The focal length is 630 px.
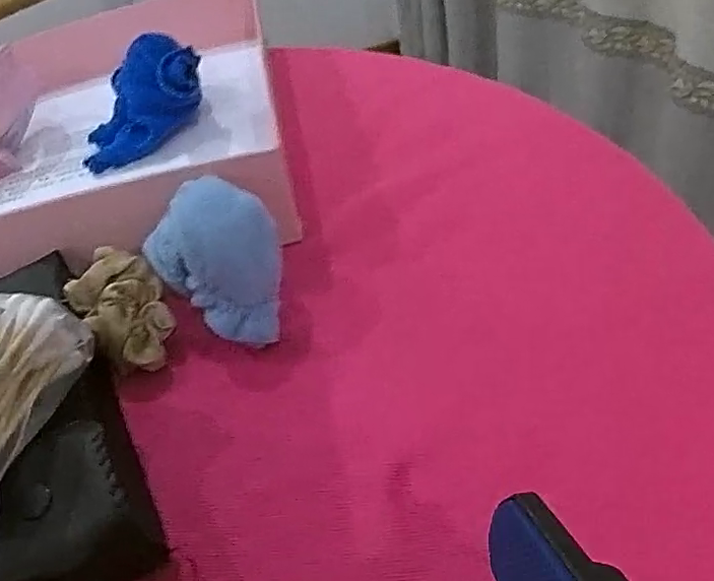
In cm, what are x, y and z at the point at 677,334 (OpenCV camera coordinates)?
(12.3, 1.5, 21.5)

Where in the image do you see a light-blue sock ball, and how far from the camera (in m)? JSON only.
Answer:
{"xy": [221, 255], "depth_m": 0.210}

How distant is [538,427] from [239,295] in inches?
4.36

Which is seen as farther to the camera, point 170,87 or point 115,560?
point 170,87

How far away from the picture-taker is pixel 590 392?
20.2 centimetres

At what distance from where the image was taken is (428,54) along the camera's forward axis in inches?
62.40

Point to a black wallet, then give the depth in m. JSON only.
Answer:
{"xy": [79, 509], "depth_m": 0.155}

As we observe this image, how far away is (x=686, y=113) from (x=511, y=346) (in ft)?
3.02

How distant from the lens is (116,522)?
155 mm

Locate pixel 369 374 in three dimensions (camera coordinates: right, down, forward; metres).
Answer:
(0.005, 0.029, 0.216)

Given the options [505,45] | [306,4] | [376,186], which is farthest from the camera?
[306,4]

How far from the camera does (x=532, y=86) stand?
1.33 metres

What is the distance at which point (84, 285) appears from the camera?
21.4 cm

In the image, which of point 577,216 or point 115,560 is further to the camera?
point 577,216

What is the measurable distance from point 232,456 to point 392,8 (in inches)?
74.83

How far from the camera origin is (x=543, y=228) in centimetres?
26.1

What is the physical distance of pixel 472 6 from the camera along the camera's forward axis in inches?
54.08

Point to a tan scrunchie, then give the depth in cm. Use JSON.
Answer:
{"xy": [125, 306], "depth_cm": 21.6}

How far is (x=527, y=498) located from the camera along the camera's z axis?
0.351ft

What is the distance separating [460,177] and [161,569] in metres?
0.21
